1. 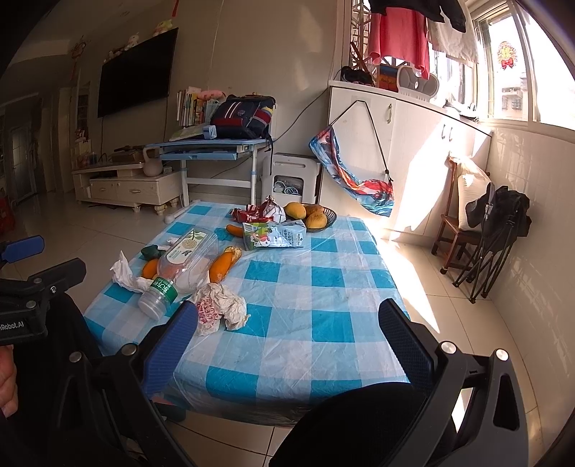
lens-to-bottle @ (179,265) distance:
11 inches
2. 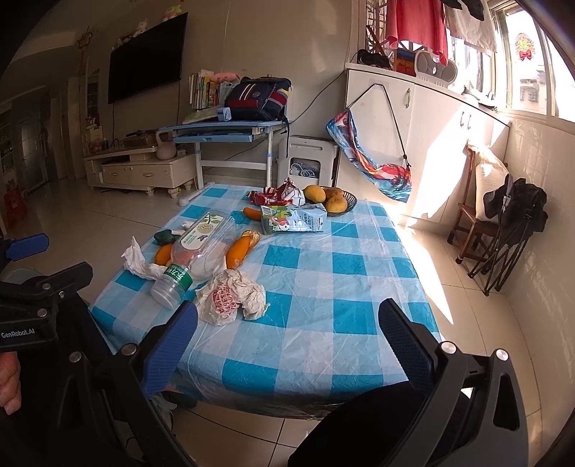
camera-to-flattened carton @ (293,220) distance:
16 inches
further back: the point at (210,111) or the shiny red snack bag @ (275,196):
the point at (210,111)
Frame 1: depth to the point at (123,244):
45 inches
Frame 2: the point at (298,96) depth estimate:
52 inches
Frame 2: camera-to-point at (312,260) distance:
14 inches
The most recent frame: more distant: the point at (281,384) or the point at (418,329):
the point at (281,384)
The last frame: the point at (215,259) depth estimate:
12 inches
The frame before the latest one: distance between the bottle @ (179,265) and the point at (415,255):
56 inches
